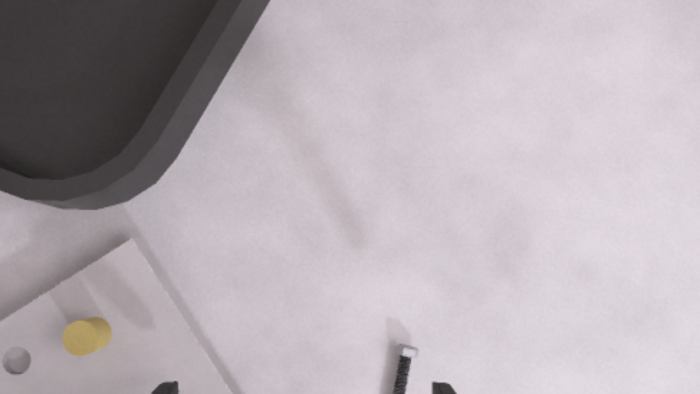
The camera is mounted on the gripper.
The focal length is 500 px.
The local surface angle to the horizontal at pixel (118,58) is 0 degrees.
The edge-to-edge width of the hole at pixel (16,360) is 0.01 m.
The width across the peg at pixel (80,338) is 0.01 m.
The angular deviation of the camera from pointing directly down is 10 degrees.
